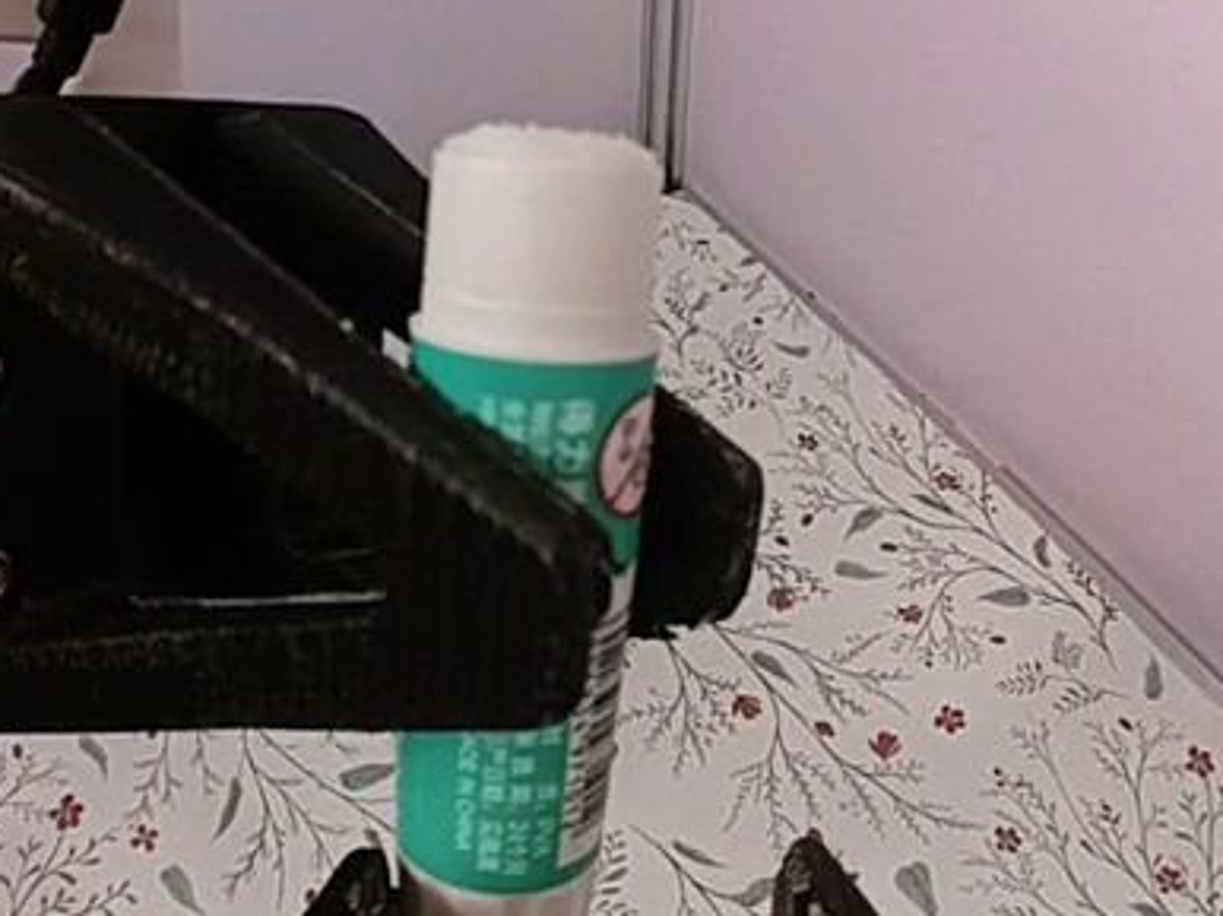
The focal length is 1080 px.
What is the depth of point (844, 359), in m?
0.739
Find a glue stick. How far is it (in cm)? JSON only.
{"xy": [533, 334], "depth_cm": 7.6}
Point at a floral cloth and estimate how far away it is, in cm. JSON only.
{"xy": [1139, 914], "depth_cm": 41.8}
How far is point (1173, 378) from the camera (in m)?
0.530
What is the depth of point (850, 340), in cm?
76.7
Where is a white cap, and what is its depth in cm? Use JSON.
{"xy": [540, 261], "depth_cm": 7.5}
